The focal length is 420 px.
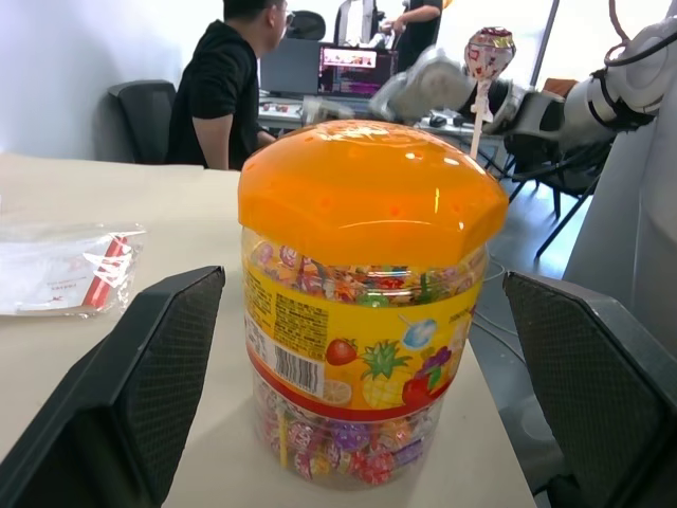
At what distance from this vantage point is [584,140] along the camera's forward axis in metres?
0.452

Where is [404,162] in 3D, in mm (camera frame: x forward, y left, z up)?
(169, -28, 38)

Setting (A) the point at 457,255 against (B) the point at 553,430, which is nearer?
(B) the point at 553,430

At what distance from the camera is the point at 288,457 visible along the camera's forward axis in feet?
0.809

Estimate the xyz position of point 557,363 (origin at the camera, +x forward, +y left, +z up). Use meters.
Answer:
(0.079, -0.043, -0.021)

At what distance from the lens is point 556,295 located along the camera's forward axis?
8.0cm

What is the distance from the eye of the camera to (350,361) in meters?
0.184

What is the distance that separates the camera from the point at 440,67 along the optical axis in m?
0.449

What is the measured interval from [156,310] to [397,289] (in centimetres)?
11.0

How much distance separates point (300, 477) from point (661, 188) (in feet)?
1.171

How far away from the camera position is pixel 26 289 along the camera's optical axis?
1.242 feet

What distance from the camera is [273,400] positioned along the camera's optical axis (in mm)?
227

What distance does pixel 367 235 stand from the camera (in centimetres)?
15.4

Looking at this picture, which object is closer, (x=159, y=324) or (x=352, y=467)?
(x=159, y=324)

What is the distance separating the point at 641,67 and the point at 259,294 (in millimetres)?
404

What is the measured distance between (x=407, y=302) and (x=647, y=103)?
1.211ft

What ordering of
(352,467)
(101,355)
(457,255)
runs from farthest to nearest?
(352,467) → (457,255) → (101,355)

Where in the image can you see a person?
[227, 80]
